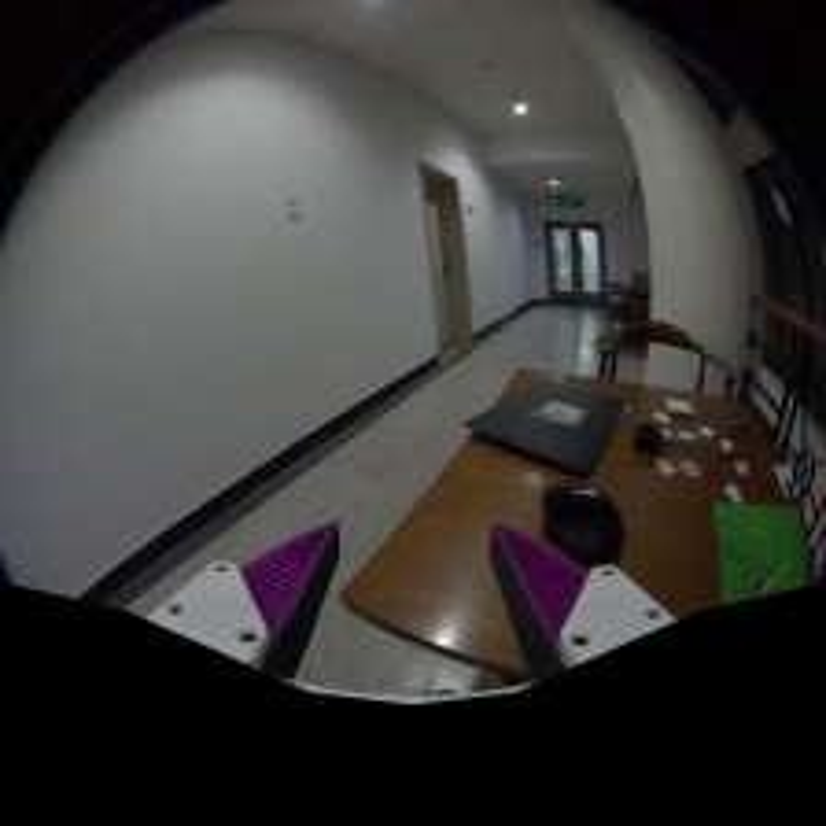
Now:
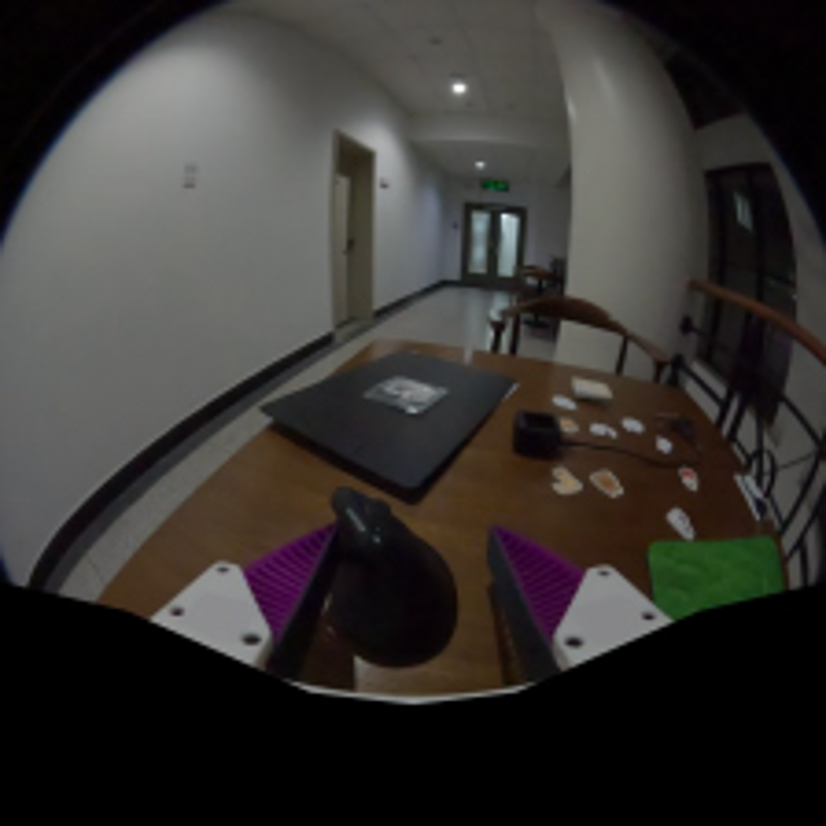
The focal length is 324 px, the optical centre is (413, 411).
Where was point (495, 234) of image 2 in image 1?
[577, 250]
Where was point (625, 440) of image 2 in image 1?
[701, 442]
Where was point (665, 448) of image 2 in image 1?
[727, 446]
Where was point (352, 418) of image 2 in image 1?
[532, 431]
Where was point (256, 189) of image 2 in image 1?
[358, 222]
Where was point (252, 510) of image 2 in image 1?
[486, 490]
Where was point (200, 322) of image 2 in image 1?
[320, 348]
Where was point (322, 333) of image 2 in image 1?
[430, 356]
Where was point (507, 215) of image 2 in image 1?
[585, 231]
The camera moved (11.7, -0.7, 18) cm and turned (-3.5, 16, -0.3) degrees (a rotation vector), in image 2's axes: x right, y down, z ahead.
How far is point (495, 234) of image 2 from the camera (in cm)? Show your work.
Match in image 1: (577, 250)
Lens distortion: too large to triangulate
Depth ≈ 562.9 cm
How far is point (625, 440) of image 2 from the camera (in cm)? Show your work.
Match in image 1: (701, 442)
Lens distortion: too large to triangulate
Depth ≈ 35.9 cm
